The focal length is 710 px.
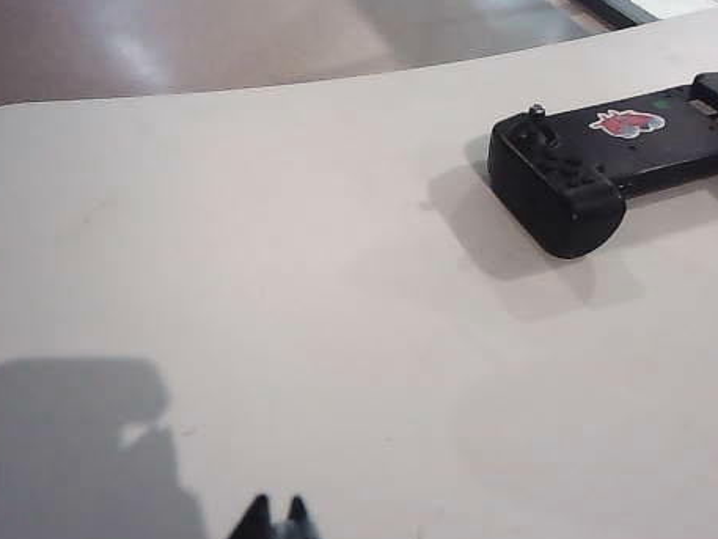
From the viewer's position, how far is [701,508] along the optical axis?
12.78 inches

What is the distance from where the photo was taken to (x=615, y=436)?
35.1 centimetres

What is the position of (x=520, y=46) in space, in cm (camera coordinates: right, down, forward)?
(51.5, -71.1, 225.7)

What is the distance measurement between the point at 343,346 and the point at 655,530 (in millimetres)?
168

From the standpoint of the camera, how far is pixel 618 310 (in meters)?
0.412

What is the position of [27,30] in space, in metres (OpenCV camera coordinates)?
(-1.094, -0.789, 2.313)

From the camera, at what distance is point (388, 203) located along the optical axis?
479mm

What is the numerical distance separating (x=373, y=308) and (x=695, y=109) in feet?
0.940

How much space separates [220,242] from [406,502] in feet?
0.663

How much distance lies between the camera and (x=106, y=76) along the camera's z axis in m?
2.095

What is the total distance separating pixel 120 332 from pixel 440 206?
0.721 feet

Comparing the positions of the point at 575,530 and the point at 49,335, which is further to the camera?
the point at 49,335

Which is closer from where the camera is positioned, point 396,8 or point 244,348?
point 244,348

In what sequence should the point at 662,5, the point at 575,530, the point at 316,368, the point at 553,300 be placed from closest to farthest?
the point at 575,530, the point at 316,368, the point at 553,300, the point at 662,5

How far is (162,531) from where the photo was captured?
0.308m

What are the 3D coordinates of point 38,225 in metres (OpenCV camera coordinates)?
(-0.203, -0.028, 0.449)

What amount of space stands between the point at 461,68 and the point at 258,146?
0.208m

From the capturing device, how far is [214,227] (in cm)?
45.4

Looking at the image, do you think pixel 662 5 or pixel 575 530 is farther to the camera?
pixel 662 5

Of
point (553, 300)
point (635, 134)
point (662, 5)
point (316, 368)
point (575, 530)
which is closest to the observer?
point (575, 530)

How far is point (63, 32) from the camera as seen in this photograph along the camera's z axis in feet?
7.565

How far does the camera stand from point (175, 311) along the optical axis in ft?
1.313

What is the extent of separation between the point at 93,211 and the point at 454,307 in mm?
242
